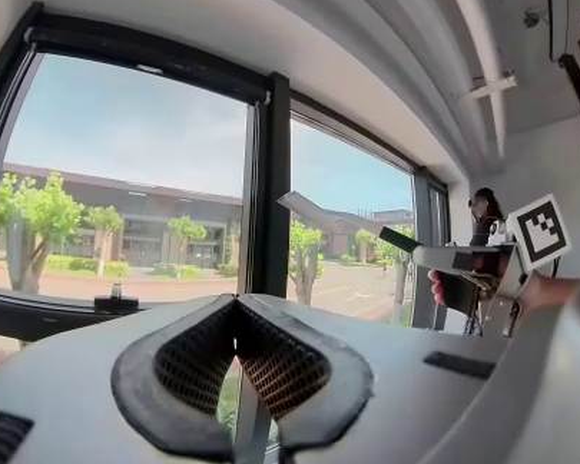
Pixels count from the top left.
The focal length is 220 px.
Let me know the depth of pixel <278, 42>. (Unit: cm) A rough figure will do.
56
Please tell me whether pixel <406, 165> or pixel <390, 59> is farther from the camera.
pixel <406, 165>
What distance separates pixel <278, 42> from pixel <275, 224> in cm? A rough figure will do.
62
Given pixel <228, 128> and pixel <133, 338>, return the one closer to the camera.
pixel <133, 338>
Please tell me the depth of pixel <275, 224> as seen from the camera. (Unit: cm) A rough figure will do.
71
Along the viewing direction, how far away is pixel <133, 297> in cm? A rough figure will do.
53
